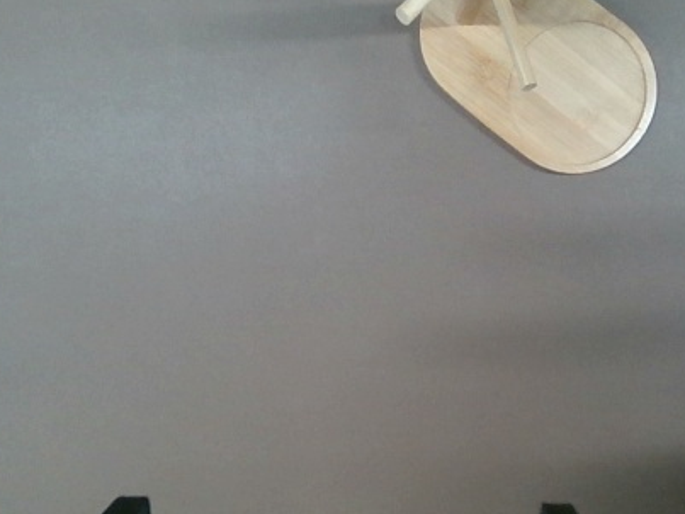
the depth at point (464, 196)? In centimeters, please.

58.8 centimeters

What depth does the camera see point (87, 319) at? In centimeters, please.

62.5 centimeters

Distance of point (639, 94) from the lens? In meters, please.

0.558 meters

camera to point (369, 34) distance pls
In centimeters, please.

57.7 centimeters

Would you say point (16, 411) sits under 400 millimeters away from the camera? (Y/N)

N

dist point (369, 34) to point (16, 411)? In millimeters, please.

480 millimeters

